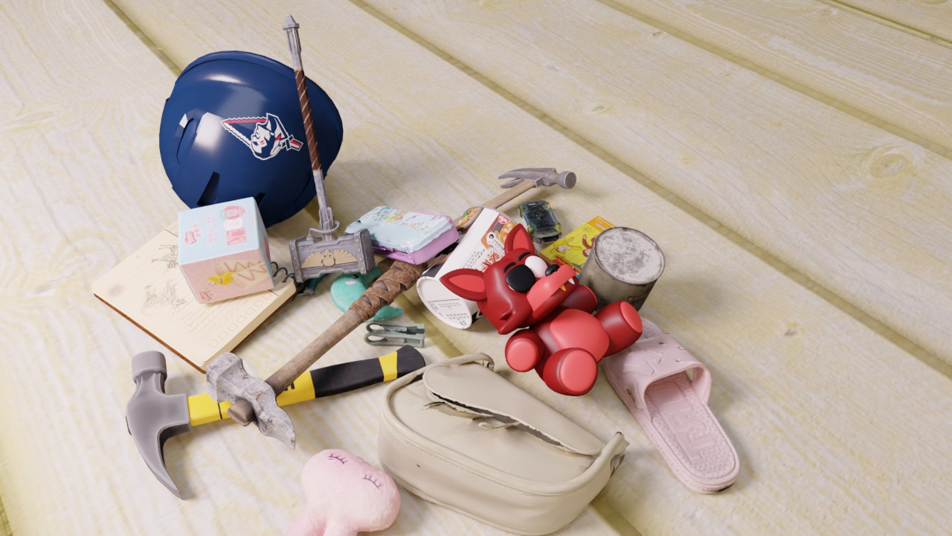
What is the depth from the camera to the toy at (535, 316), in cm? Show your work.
Edges: (439, 277), (592, 388)
Real size parallel to the image plane ≈ 21.4 cm
Size in the image = sqrt((592 - 439)^2 + (388 - 277)^2) = 189 px
Focal length ≈ 680 px
Depth = focal length * real size / size in the image = 680 * 21.4 / 189 = 77.0 cm
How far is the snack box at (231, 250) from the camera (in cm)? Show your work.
Edges: (213, 204), (232, 298)
Real size parallel to the image plane ≈ 11.9 cm
Size in the image = sqrt((232 - 213)^2 + (298 - 204)^2) = 96 px
Depth = focal length * real size / size in the image = 680 * 11.9 / 96 = 84.3 cm
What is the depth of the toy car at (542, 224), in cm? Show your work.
Edges: (530, 201), (551, 242)
Real size parallel to the image plane ≈ 6.8 cm
Size in the image = sqrt((551 - 530)^2 + (242 - 201)^2) = 46 px
Depth = focal length * real size / size in the image = 680 * 6.8 / 46 = 100.5 cm
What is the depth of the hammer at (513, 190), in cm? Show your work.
Edges: (373, 250), (571, 171)
Real size parallel to the image plane ≈ 31.2 cm
Size in the image = sqrt((571 - 373)^2 + (250 - 171)^2) = 213 px
Depth = focal length * real size / size in the image = 680 * 31.2 / 213 = 99.6 cm
